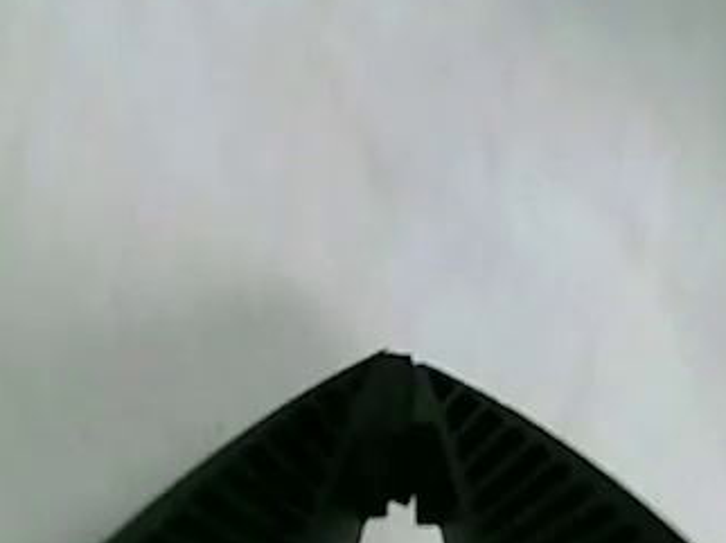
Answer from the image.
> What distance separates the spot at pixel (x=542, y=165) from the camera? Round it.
6 inches
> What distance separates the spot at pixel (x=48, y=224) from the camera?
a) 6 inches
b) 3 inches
a
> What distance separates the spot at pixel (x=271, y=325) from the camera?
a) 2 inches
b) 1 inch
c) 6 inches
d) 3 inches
c
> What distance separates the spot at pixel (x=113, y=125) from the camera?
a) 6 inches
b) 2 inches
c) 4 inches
a
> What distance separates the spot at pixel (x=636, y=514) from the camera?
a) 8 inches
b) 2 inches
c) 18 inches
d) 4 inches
d
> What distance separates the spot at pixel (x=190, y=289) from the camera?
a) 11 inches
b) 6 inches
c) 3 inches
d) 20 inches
b
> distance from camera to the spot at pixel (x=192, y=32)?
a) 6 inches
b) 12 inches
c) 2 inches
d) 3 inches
a
